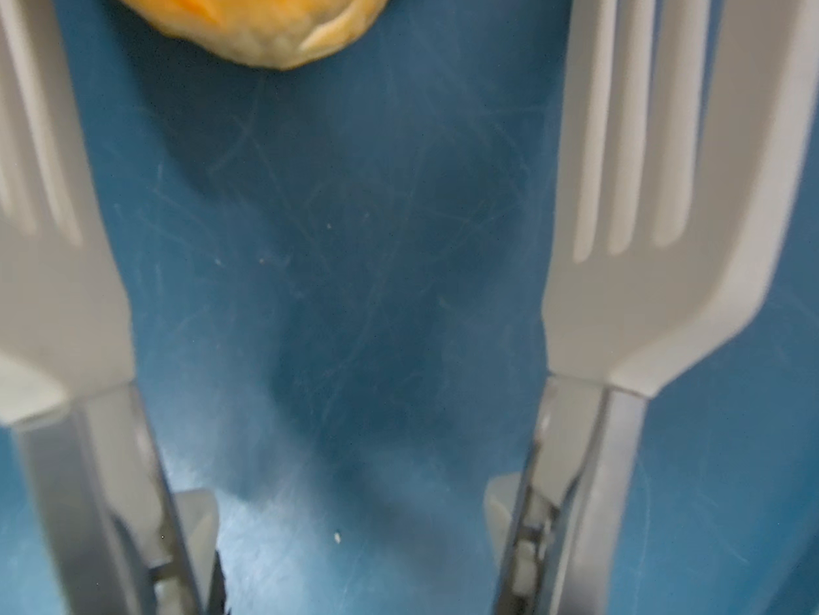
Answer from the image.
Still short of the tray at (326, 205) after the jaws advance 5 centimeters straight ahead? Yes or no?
No
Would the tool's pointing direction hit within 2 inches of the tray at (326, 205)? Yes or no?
No
